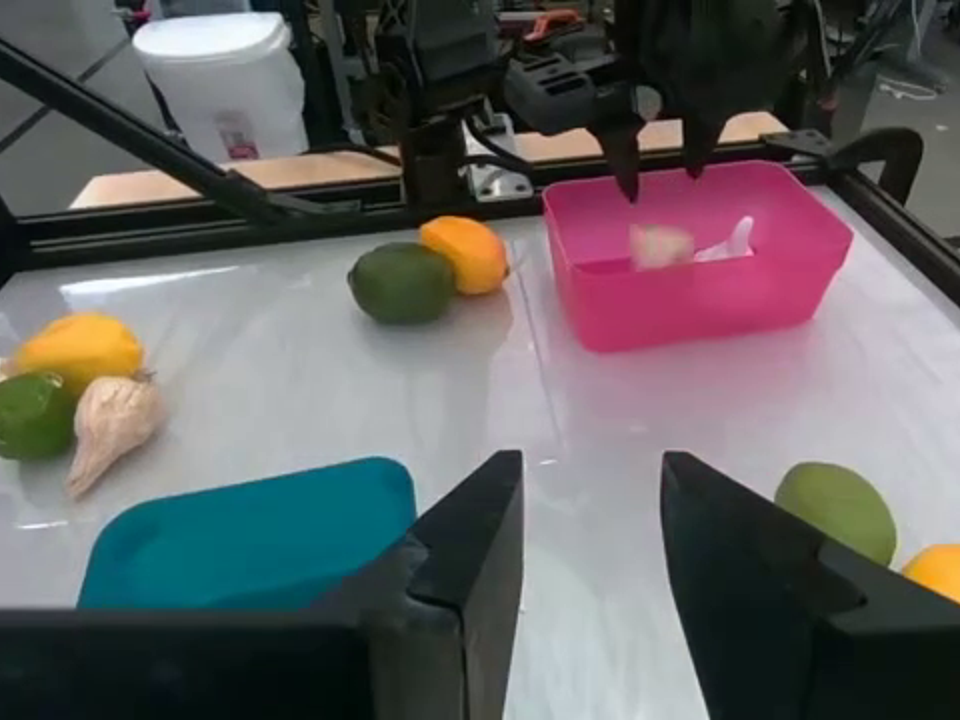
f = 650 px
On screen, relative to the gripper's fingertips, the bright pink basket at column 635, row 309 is higher.
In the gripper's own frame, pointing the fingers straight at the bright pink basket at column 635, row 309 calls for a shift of 5.0cm right and 5.6cm down.
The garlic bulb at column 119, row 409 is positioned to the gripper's left.
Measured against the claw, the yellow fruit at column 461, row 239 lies left.
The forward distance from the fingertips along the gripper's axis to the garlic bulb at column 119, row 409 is 23.0cm.
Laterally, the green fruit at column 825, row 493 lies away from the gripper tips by 12.1cm right.
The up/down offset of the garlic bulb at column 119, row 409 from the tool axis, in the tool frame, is 9.3cm down.
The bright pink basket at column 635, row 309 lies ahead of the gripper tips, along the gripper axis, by 30.0cm.
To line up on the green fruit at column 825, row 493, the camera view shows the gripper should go down.
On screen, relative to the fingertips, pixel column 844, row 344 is higher.
